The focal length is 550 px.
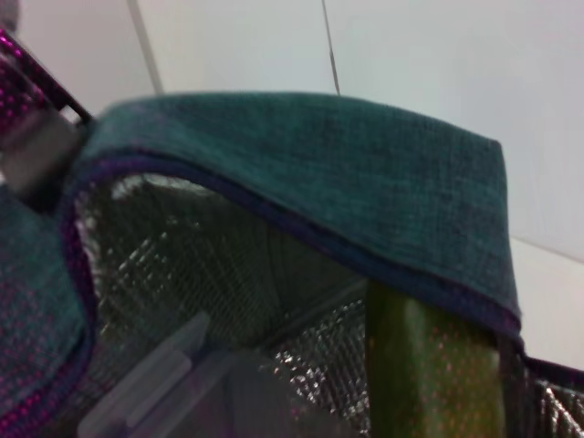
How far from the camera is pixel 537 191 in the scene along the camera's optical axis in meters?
0.43

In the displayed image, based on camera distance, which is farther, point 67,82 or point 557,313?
point 67,82

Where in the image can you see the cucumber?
(429, 364)

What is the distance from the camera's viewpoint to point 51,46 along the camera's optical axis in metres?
1.32

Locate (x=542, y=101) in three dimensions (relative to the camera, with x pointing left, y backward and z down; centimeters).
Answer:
(-16.5, -37.8, -8.1)

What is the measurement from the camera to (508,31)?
37.0 cm

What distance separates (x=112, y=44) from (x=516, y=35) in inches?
47.48

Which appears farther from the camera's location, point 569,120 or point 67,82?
point 67,82

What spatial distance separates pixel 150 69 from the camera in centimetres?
139.5

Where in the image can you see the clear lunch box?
[172,389]

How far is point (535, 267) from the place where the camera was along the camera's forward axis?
18.84 inches

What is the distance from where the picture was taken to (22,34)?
50.65 inches

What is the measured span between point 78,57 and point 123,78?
115mm

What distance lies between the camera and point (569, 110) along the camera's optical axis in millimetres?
365

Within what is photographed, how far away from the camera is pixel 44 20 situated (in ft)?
4.23

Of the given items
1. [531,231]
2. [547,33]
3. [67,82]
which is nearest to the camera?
[547,33]

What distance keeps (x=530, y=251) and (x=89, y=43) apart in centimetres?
119.8

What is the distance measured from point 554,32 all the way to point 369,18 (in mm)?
170

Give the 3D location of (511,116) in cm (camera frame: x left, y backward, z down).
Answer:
(-15.5, -40.5, -7.6)
